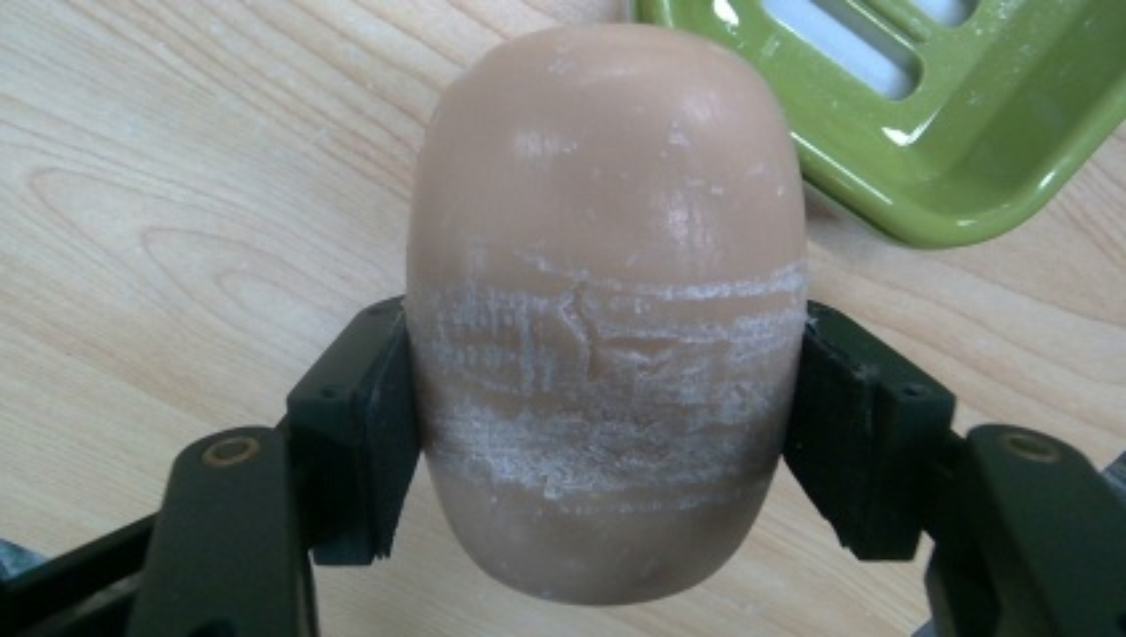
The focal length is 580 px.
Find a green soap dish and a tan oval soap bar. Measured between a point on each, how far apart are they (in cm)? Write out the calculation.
Green soap dish: pixel (952, 115), depth ~ 13.1 cm
Tan oval soap bar: pixel (606, 245), depth ~ 6.6 cm
Gap in the image plane ~ 9.2 cm
Depth gap = 13.1 - 6.6 = 6.5 cm
Distance = sqrt(gap in the image plane**2 + depth gap**2) = sqrt(9.2**2 + 6.5**2) = 11.3 cm
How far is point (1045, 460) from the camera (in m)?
0.062
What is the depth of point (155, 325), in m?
0.163
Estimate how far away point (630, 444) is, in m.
0.075
